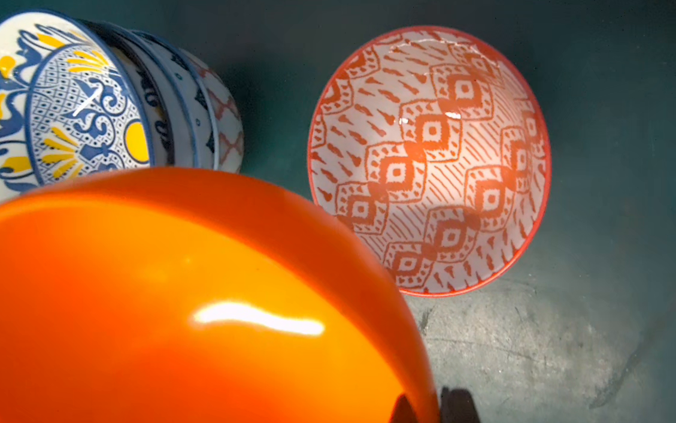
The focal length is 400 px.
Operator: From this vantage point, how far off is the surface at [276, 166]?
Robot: 0.292 meters.
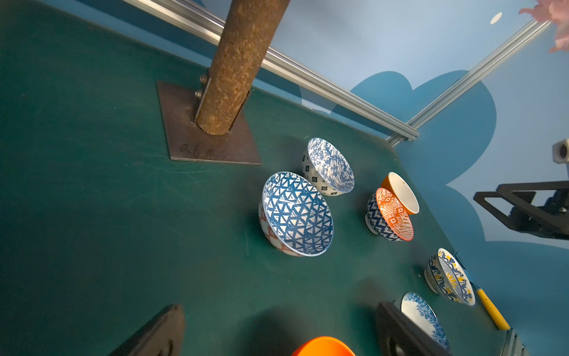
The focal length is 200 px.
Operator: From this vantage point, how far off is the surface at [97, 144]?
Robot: 0.216 meters.
